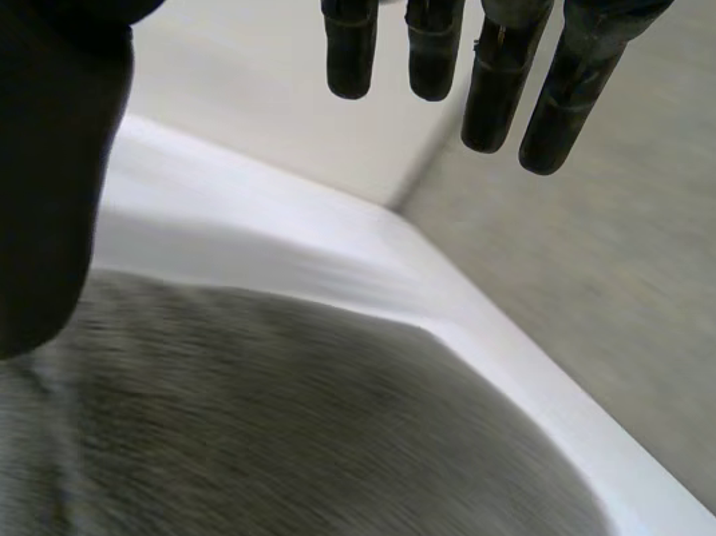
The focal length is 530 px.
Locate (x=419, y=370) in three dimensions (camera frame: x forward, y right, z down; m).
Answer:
(0.454, 0.052, 0.088)

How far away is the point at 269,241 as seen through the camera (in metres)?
0.509

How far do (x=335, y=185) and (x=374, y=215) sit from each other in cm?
7.7

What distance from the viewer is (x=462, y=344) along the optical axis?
0.556m

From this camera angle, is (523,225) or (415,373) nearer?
(415,373)

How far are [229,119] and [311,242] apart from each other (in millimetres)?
226

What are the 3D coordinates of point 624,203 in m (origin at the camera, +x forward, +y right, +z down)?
(0.655, 0.322, -0.078)

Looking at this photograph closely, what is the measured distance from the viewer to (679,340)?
0.588 meters

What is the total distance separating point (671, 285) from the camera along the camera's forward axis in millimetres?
603

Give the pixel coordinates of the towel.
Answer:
(283, 461)

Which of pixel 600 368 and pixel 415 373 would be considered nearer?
pixel 415 373

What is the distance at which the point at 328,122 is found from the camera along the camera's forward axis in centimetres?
75.1

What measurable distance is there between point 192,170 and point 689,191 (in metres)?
0.551

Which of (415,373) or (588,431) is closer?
(415,373)

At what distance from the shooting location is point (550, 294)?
2.300 feet

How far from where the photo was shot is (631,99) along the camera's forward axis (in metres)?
0.673

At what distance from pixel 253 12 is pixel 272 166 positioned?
0.665 ft

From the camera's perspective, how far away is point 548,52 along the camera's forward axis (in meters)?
0.767
